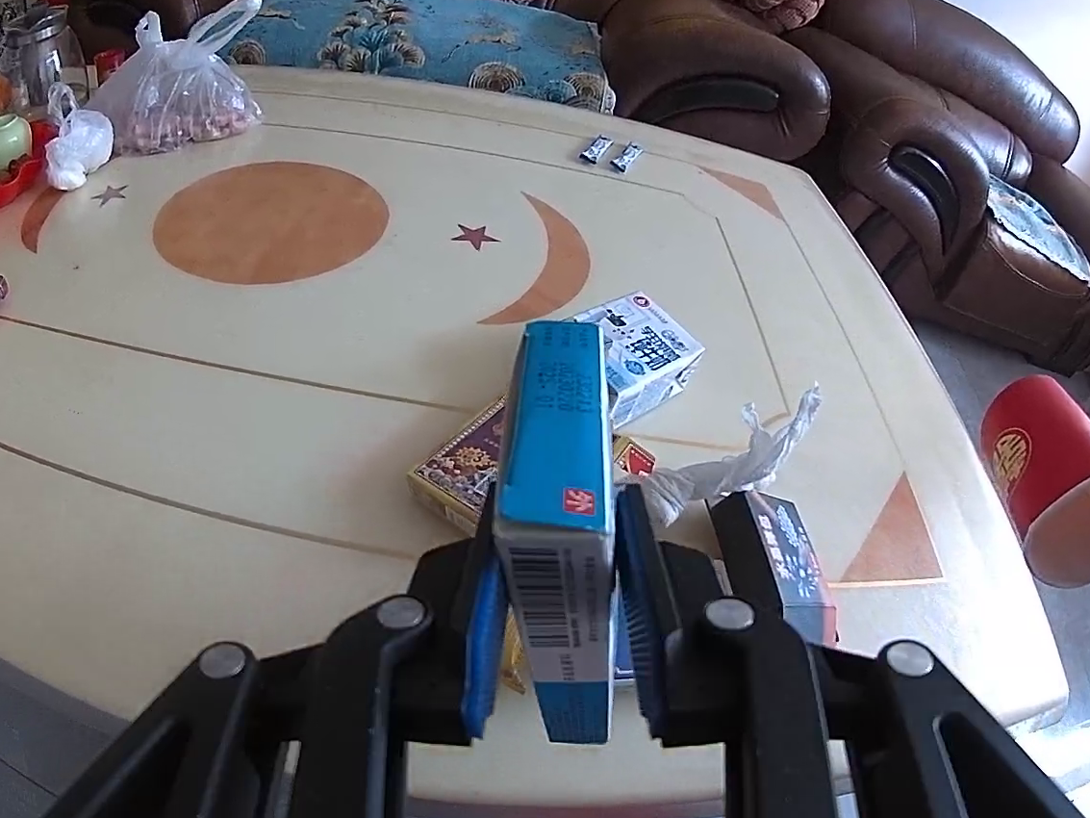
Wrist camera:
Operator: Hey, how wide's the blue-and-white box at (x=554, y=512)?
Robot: Approximately 1.8 centimeters
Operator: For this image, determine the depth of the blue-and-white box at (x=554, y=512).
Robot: Approximately 9.0 centimeters
